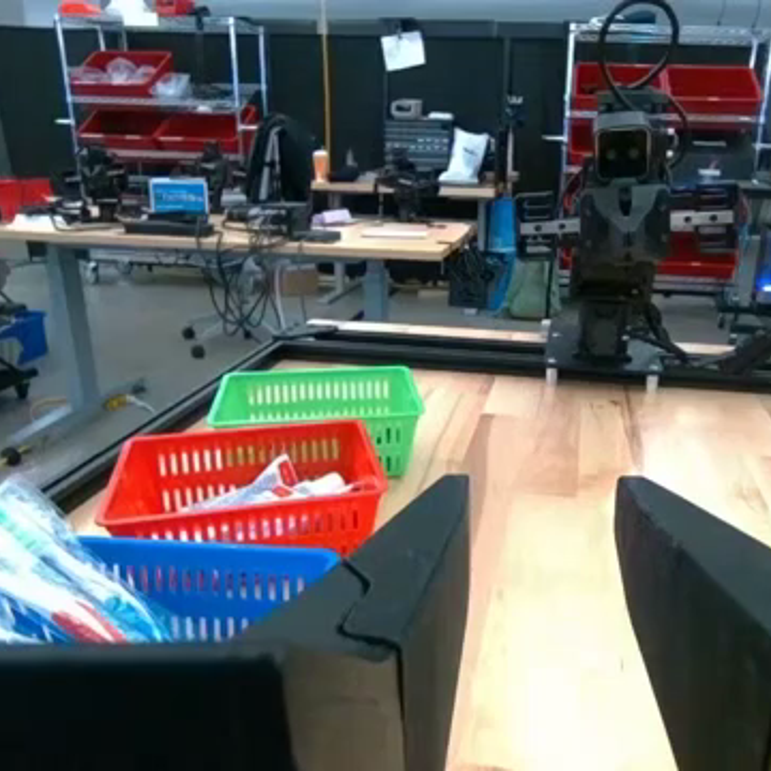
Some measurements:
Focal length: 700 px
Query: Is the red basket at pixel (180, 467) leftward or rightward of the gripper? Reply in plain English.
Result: Left, that's it.
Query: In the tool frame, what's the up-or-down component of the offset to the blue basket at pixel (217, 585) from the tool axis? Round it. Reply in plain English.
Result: It's 15 cm down.
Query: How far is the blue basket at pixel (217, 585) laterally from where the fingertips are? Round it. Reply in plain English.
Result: 14 cm left, roughly.
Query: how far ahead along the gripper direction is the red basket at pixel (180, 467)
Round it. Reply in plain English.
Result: 32 cm from the fingertips.
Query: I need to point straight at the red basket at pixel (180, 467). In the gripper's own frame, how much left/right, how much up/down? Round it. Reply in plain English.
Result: You'd move 21 cm left and 15 cm down.
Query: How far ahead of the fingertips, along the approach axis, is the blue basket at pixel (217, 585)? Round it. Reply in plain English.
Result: Close to 19 cm.
